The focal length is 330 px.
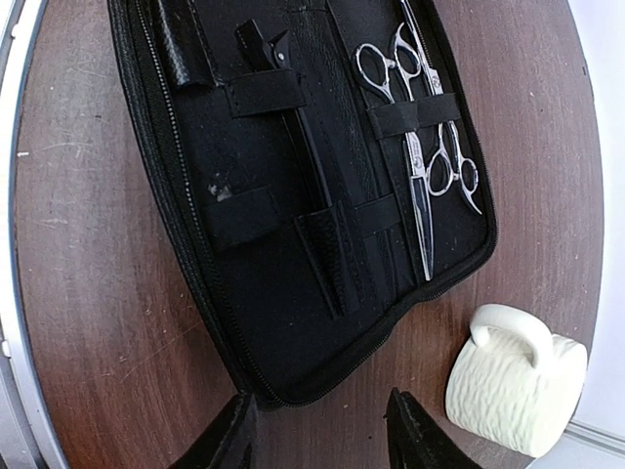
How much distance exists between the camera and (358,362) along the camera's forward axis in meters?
0.162

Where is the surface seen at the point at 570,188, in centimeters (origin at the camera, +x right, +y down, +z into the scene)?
(32.0, -5.6, 33.2)

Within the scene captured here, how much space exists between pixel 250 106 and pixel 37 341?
14.8 centimetres

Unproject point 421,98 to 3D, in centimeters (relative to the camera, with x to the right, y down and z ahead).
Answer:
(6.4, -8.3, 18.7)

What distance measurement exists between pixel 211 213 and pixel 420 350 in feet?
0.551

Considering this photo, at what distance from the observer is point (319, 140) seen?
0.526 ft

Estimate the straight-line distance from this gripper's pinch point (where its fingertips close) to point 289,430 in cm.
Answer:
10.0

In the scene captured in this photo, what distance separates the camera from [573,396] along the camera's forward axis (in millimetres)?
185

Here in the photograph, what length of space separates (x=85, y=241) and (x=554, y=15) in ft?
2.054

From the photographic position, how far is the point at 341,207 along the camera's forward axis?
16.7 cm

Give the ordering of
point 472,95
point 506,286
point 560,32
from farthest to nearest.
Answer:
point 560,32 > point 506,286 > point 472,95

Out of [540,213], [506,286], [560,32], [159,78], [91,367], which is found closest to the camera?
[159,78]

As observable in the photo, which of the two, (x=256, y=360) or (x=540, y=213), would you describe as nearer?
(x=256, y=360)

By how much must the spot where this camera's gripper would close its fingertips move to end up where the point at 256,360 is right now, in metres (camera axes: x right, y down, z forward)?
(-0.029, 0.001, 0.045)

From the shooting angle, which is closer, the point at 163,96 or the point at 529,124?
the point at 163,96

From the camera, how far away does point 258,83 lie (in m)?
0.132

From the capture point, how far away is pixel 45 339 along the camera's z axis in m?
0.113

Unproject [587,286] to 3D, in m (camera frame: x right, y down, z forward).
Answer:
(0.409, 0.082, 0.381)

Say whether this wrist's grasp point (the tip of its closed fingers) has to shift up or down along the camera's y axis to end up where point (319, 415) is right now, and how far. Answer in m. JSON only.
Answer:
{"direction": "down", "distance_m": 0.055}

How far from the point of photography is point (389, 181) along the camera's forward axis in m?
0.184

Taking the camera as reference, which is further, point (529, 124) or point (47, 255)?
point (529, 124)

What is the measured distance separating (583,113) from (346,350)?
50.7cm

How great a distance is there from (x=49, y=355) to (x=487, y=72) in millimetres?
366

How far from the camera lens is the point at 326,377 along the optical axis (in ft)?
0.502

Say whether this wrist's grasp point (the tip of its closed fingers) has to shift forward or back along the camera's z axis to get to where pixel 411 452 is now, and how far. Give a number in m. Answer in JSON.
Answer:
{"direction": "back", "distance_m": 0.021}

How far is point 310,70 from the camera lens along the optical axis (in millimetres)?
158

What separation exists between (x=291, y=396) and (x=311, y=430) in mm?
57
